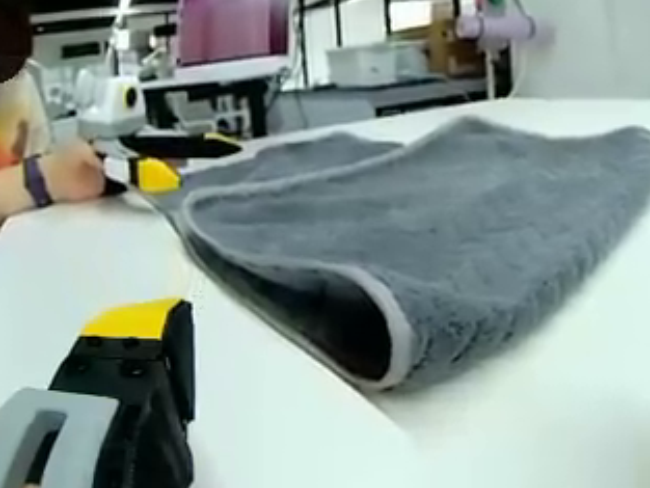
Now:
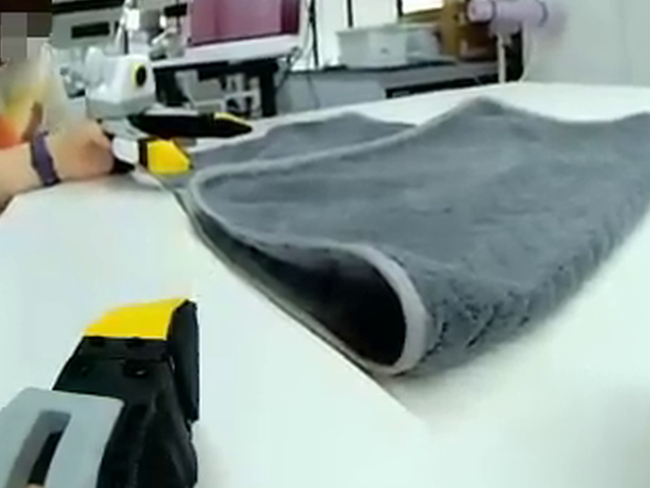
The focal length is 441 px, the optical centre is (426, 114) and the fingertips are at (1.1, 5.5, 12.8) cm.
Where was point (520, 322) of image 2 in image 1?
[504, 338]
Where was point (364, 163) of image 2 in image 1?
[351, 184]
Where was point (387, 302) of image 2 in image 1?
[373, 320]
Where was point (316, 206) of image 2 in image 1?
[305, 227]
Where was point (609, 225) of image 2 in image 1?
[593, 240]
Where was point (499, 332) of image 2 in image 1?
[483, 348]
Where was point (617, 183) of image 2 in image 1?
[602, 198]
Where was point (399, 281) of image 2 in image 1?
[384, 300]
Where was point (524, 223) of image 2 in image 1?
[508, 240]
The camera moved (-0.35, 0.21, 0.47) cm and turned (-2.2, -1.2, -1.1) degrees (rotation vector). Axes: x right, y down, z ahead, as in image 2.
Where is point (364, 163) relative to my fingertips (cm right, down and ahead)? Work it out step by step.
In image 1: (351, 184)
Lens distortion: small
Without the rotation = (351, 184) rotated by (2.2, 1.2, 1.1) degrees = (360, 165)
Parallax in x = 360 - 364 = -4 px, too small to triangulate
Estimated depth ≈ 33.9 cm
Right of the camera = (x - centre x) · depth / focal length = (364 - 426) · 33.9 / 441 = -4.8 cm
Down from the camera = (y - centre y) · depth / focal length = (163 - 114) · 33.9 / 441 = 3.8 cm
Offset = (right, down, depth) - fingertips = (-4.8, 3.8, 33.9) - (1.1, 5.5, 12.8) = (-5.9, -1.7, 21.1) cm
Between the fingers? no
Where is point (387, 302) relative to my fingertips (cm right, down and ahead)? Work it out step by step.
In image 1: (373, 320)
Lens distortion: too large to triangulate
Estimated depth ≈ 16.0 cm
Right of the camera ≈ -1.5 cm
Down from the camera ≈ 7.3 cm
Offset = (right, down, depth) - fingertips = (-1.5, 7.3, 16.0) - (1.1, 5.5, 12.8) = (-2.6, 1.8, 3.2) cm
Between the fingers? no
